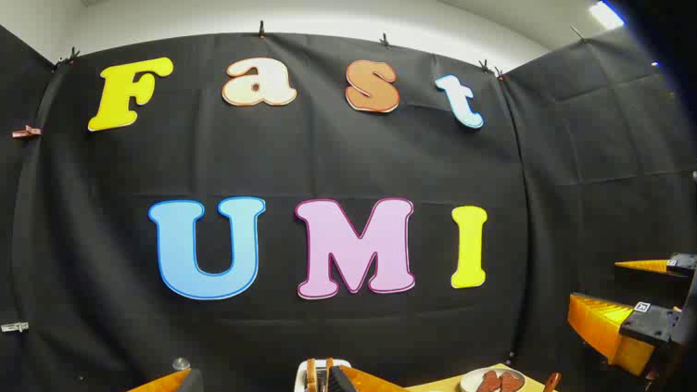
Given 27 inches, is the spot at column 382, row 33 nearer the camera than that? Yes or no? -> no
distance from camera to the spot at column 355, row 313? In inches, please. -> approximately 31.2 inches
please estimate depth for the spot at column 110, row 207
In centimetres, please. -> approximately 64.0 centimetres
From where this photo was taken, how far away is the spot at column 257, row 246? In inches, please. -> approximately 29.6 inches
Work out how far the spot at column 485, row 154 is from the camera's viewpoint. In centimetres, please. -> approximately 100.8 centimetres
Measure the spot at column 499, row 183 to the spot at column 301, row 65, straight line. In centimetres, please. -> approximately 82.5 centimetres
